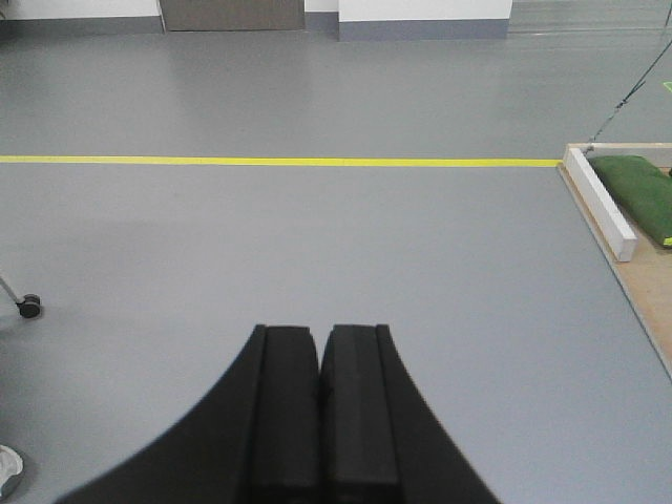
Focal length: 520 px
Of the two, the surface at (40, 117) and the surface at (229, 342), the farther is the surface at (40, 117).
In this image, the depth of the surface at (105, 196) is roughly 1.84 m.
In this image, the depth of the surface at (398, 184) is roughly 1.80 m.
In camera coordinates, the surface at (521, 285) has a depth of 1.36 m.
